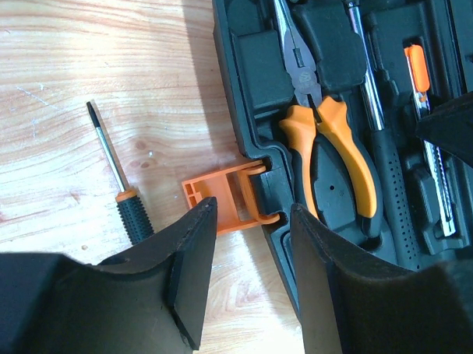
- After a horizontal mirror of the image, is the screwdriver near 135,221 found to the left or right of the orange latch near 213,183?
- right
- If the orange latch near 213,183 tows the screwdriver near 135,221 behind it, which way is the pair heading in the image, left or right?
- right
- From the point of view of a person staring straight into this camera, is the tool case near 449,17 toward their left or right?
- left
